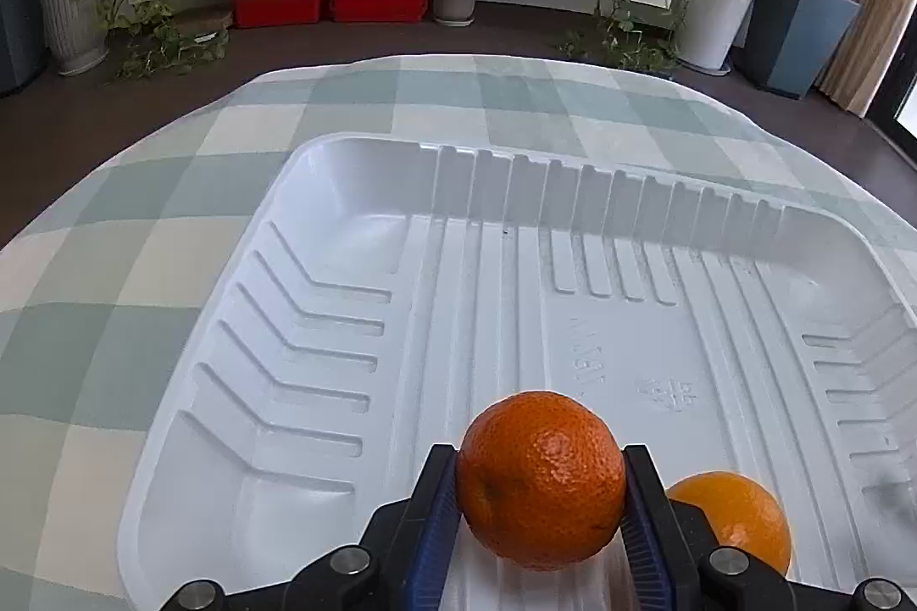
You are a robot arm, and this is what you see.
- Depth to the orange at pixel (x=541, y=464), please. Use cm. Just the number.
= 10.2
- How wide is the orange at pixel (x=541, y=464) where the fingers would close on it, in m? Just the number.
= 0.037
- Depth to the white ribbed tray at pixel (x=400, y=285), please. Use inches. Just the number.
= 7.7
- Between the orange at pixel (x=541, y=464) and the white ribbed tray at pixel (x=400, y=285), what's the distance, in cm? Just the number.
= 11.5
